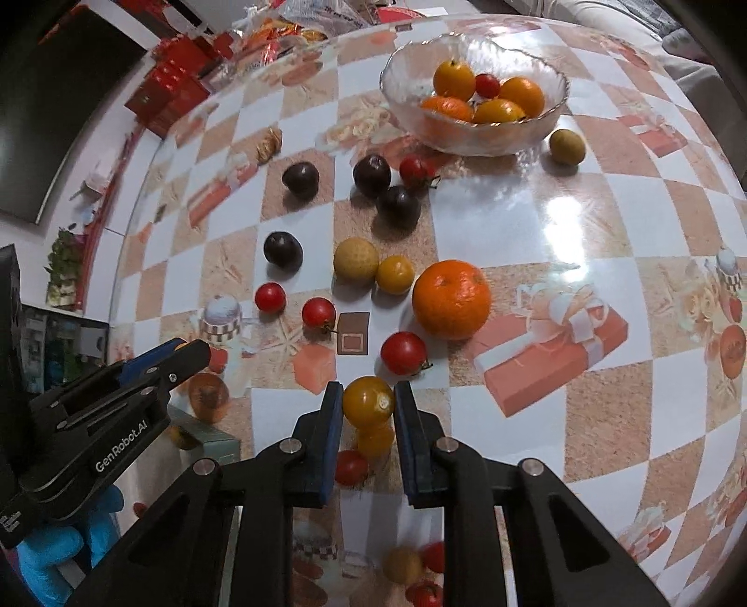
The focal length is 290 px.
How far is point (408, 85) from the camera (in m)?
0.160
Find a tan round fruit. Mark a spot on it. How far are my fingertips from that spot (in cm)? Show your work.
Where the fingertips would meet: pixel (369, 397), depth ≈ 12.9 cm
Tan round fruit: pixel (356, 257), depth ≈ 15.3 cm
Forward = object depth - fingertip depth = 15.3 - 12.9 = 2.4 cm
Right of the fingertips ≈ -0.7 cm
Down from the fingertips ≈ -6.9 cm
Total distance = √(forward² + right² + down²) = √(2.4² + (-0.7)² + (-6.9)²) = 7.3 cm
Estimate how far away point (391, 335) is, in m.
0.147
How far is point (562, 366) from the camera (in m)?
0.128
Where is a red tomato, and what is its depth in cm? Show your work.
Location: (271, 296)
Edges: (270, 282), (270, 313)
Apparent size = 313 - 282 = 31 px
True size ≈ 2.0 cm
Depth = focal length · true size / apparent size = 290 · 2.0 / 31 = 18.7 cm
